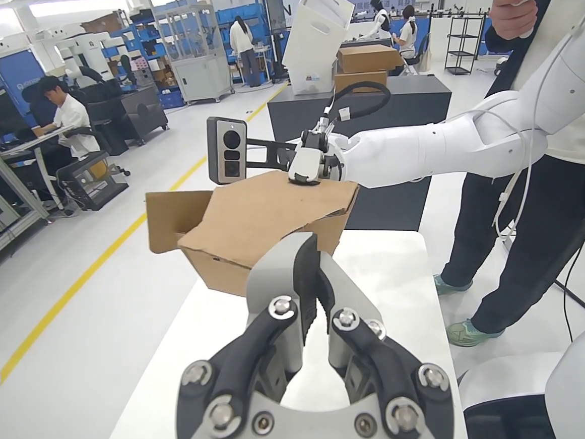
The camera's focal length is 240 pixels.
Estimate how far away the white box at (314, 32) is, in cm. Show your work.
Real size ≈ 19.8 cm
Endpoints: (292, 25), (342, 41)
Size in pixels = √((342 − 292)² + (41 − 25)²) = 52 px
Distance = focal length × real size / size in pixels = 240 × 19.8 / 52 = 91.4 cm
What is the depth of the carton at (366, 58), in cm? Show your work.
Real size ≈ 23.9 cm
Endpoints: (338, 61), (400, 56)
Size in pixels = √((400 − 338)² + (61 − 56)²) = 62 px
Distance = focal length × real size / size in pixels = 240 × 23.9 / 62 = 92.5 cm
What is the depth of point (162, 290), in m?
1.495
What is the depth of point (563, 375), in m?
0.300
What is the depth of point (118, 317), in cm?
138.2
